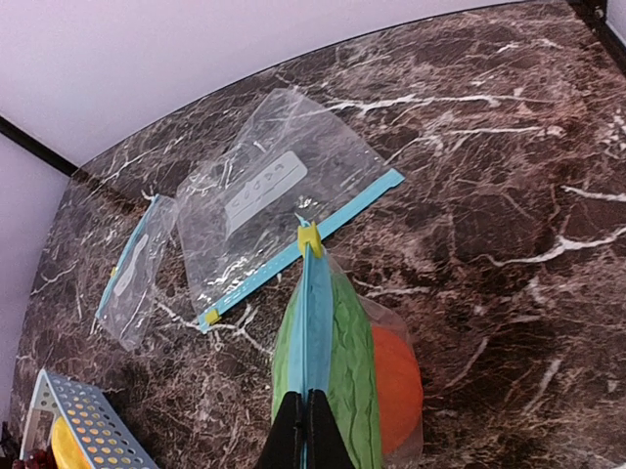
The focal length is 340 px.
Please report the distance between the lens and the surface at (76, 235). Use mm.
570
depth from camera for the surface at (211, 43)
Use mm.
449
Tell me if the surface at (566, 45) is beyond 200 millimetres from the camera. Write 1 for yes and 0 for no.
1
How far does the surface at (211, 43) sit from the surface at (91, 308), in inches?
17.6
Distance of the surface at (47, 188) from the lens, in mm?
735
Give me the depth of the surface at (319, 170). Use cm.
31.2
